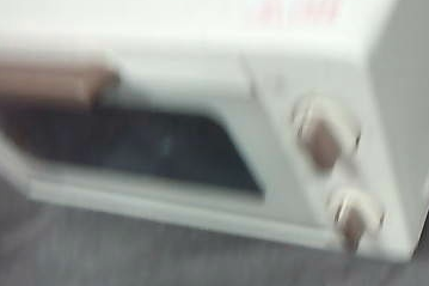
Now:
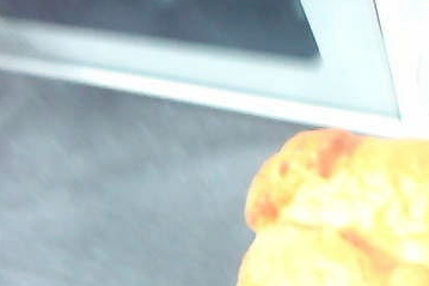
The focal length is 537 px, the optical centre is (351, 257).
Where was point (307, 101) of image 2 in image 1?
[262, 218]
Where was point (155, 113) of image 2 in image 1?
[153, 227]
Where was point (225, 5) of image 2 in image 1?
[205, 156]
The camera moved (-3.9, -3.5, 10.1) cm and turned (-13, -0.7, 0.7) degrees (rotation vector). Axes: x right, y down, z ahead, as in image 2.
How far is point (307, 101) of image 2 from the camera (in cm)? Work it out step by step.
In image 1: (262, 218)
Lens distortion: small
Without the rotation = (262, 218) rotated by (13, 0.7, -0.7) degrees = (264, 93)
Parallax in x = 264 - 307 = -43 px
Pixels from centre = 264 - 351 = -87 px
Depth = (focal length · move right - pixels from centre · move ahead) / parallax = (537 · (-3.9) - (-87) · 10.1) / (-43) = (-2094.3 - (-878.7)) / (-43) = -1215.6 / (-43) = 28.3 cm
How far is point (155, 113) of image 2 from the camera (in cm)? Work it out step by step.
In image 1: (153, 227)
Lens distortion: small
Without the rotation = (153, 227) rotated by (13, 0.7, -0.7) degrees = (152, 104)
Parallax in y = 104 - 113 = -9 px, too small to triangulate
Estimated depth ≈ 36.6 cm
